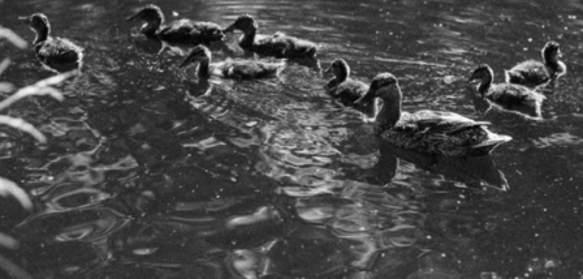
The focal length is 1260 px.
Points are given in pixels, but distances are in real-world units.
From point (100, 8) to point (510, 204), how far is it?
4725 mm

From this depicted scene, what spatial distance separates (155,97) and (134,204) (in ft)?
6.36

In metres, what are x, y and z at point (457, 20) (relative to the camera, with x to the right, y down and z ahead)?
(1.39, -1.00, 10.55)

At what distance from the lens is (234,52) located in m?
10.3

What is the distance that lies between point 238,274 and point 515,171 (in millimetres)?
2334

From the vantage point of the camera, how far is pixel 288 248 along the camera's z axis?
21.9 feet

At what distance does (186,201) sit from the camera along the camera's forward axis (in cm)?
721

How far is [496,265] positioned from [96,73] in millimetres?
3849

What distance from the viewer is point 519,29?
10499 millimetres

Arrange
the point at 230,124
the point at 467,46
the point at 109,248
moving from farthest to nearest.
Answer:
the point at 467,46 → the point at 230,124 → the point at 109,248

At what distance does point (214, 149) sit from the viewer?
7958 mm

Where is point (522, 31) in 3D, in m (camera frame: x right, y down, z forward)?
(1.91, -0.89, 10.45)

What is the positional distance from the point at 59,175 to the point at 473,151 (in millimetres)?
2641

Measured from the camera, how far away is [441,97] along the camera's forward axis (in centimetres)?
923

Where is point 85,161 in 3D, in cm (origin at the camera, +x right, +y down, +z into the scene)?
(-126, 13, 765)

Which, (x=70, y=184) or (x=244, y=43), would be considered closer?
(x=70, y=184)

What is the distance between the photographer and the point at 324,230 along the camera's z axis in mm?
6939

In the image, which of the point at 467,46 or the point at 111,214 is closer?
the point at 111,214

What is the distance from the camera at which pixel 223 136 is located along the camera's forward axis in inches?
323

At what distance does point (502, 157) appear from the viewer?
325 inches

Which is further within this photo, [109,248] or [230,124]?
[230,124]

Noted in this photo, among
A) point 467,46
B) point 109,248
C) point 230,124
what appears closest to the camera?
point 109,248

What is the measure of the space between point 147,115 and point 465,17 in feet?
10.9
